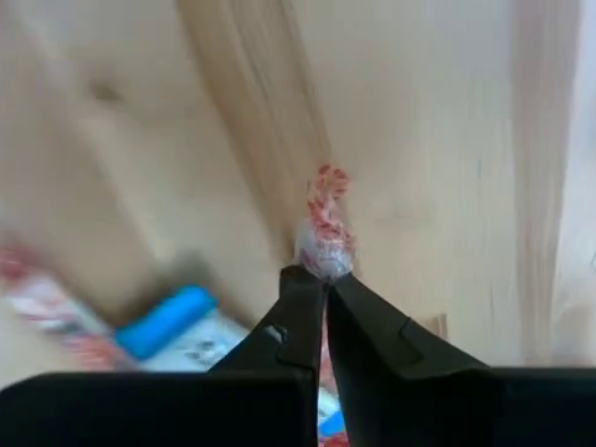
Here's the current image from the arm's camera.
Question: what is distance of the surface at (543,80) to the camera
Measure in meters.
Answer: 0.115 meters.

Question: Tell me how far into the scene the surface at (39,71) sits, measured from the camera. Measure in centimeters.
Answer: 9.2 centimeters.

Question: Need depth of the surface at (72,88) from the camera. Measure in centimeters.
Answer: 9.5 centimeters.

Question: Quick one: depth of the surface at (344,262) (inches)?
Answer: 4.4 inches.

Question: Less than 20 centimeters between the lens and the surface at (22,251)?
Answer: Yep.

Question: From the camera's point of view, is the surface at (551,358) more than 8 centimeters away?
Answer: Yep.

